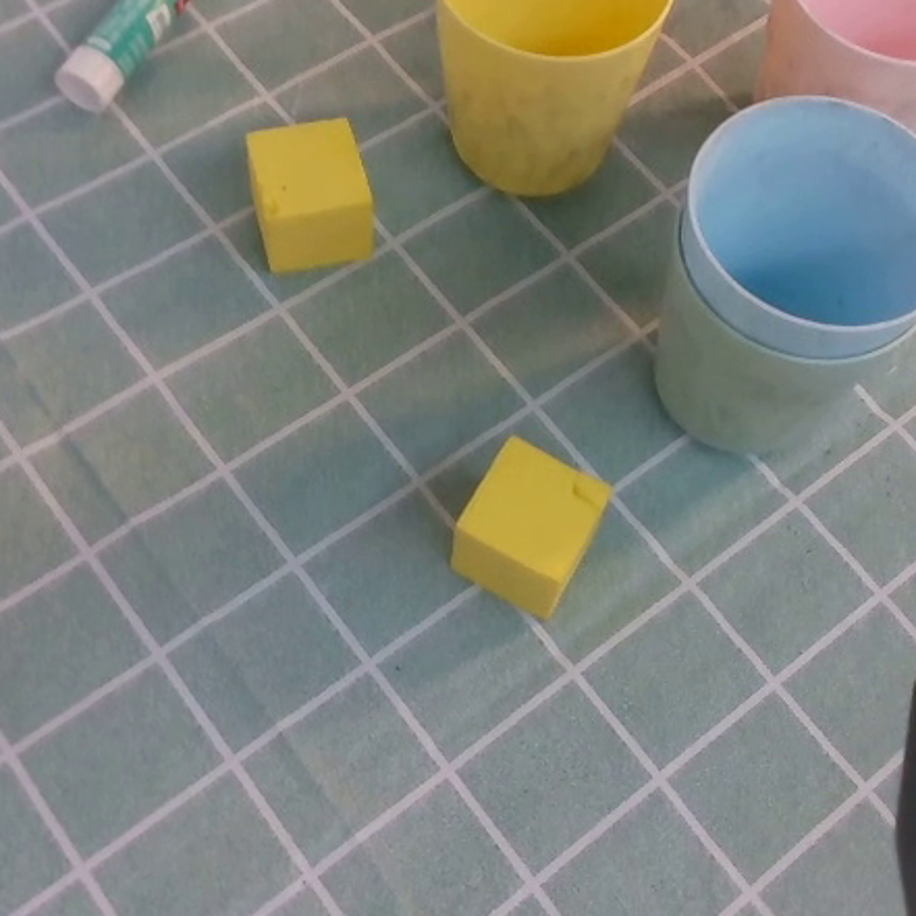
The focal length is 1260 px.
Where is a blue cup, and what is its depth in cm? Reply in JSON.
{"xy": [821, 229], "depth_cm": 39.4}
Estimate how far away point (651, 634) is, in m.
0.40
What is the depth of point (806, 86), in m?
0.42
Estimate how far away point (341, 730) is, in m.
0.37
